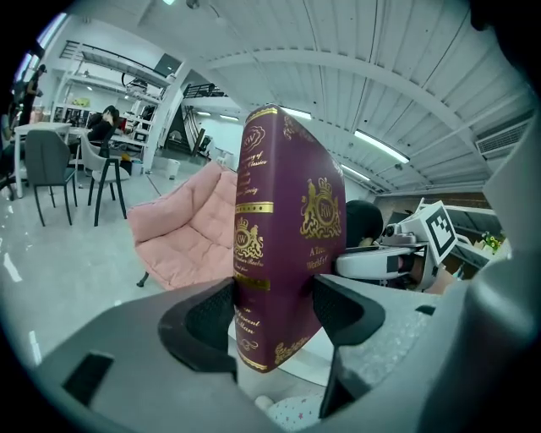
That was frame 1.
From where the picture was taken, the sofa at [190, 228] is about 73.6cm away.
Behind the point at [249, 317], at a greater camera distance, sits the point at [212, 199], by 79.0cm.
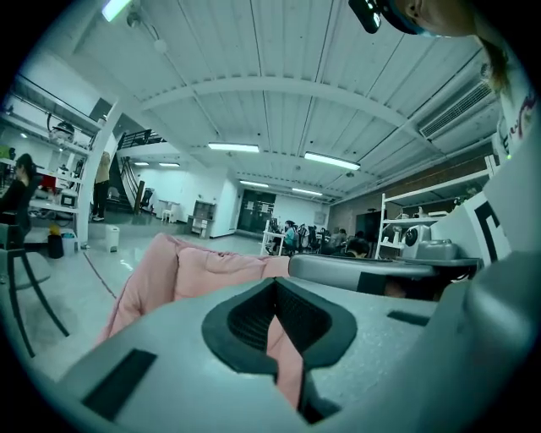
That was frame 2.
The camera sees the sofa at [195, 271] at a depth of 44.1cm.
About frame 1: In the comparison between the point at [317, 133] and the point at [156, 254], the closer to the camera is the point at [156, 254].
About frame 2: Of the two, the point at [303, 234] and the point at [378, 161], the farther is the point at [303, 234].
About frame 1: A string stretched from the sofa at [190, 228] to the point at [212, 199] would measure 25.6cm.
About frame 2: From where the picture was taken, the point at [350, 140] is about 211.5cm away.
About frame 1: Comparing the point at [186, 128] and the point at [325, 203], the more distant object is the point at [186, 128].
